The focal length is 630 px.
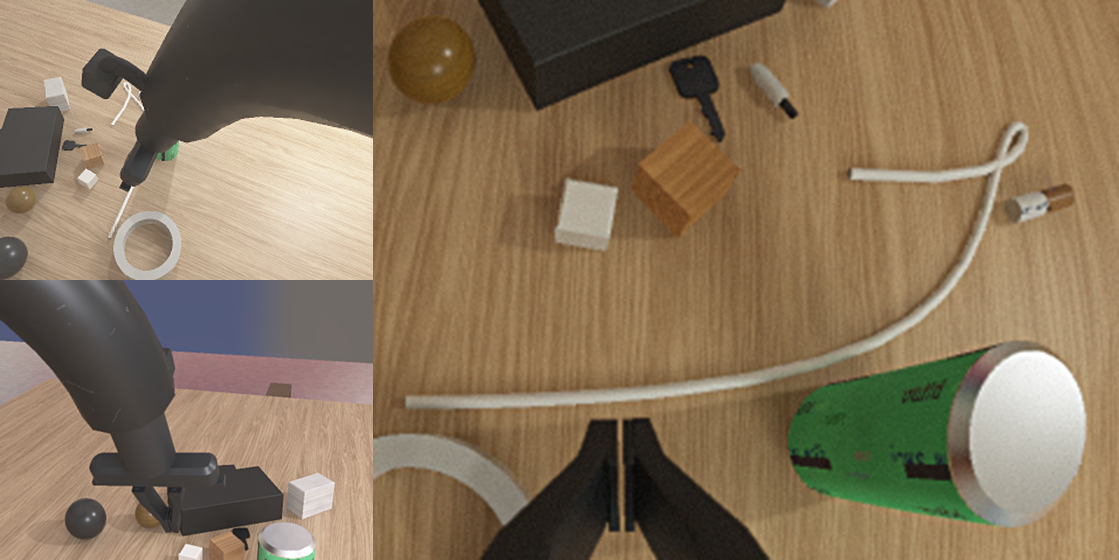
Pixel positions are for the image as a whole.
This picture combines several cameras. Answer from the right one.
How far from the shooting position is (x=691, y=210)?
0.261 metres

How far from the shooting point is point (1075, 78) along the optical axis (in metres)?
0.398

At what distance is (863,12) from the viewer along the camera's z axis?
13.97 inches

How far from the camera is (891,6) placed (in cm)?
36.3

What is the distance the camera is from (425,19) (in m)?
0.237

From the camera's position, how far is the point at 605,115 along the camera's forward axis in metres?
0.294

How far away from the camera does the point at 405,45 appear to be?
0.761 ft

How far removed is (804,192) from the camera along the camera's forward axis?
31.4cm

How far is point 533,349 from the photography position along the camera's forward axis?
0.854 ft
